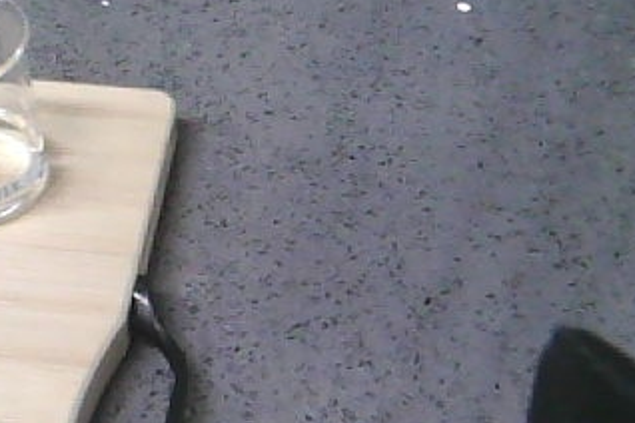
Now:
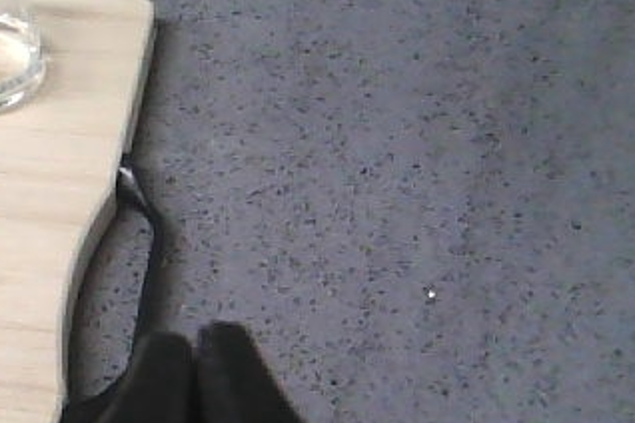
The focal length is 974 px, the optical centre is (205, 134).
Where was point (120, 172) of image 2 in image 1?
[134, 299]
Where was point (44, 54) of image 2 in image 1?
[48, 157]
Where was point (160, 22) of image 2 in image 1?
[182, 122]
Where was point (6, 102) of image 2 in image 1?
[0, 213]
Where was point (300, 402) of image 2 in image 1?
out of view
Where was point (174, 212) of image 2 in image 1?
[199, 349]
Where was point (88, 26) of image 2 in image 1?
[100, 126]
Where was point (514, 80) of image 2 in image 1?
[598, 194]
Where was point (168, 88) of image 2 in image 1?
[191, 198]
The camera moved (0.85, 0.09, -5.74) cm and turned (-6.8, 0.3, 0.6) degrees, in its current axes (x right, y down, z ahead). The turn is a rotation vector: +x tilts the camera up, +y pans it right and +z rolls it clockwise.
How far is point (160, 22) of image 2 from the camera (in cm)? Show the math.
Same point in image 1: (182, 122)
Lens distortion: small
Corrected for the turn = (182, 122) rotated by (6.8, -0.3, -0.6) degrees = (176, 6)
Disparity in x = 176 - 160 = 16 px
Pixels from centre = 176 - 205 = -29 px
Depth = (focal length × move right - pixels from centre × move ahead) / disparity = (974 × 0.85 - (-29) × (-5.74)) / 16 = (827.9 - 166.46) / 16 = 661.44 / 16 = 41.3 cm
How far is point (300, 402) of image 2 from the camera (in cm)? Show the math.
Same point in image 1: out of view, so can't triangulate
Estimated depth ≈ 30.8 cm
